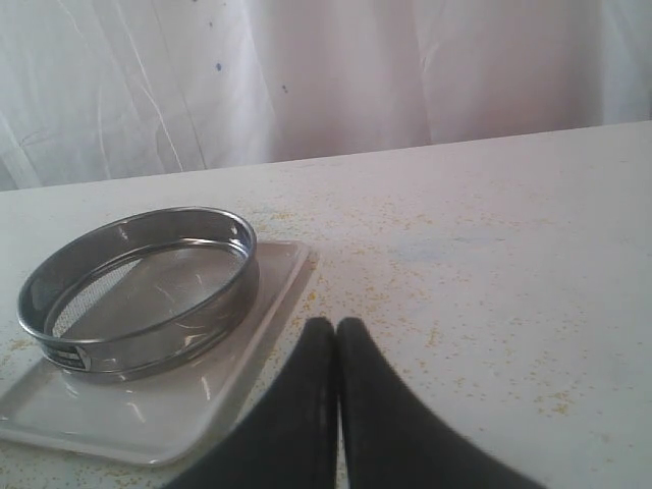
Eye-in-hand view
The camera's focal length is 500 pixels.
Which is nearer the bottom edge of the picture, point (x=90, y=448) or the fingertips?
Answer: Point (x=90, y=448).
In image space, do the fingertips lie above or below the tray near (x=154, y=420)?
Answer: Above.
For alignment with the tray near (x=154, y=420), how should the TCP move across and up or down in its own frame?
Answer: Left by 11.9 cm, down by 17.8 cm.
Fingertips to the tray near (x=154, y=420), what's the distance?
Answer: 28.3 cm.
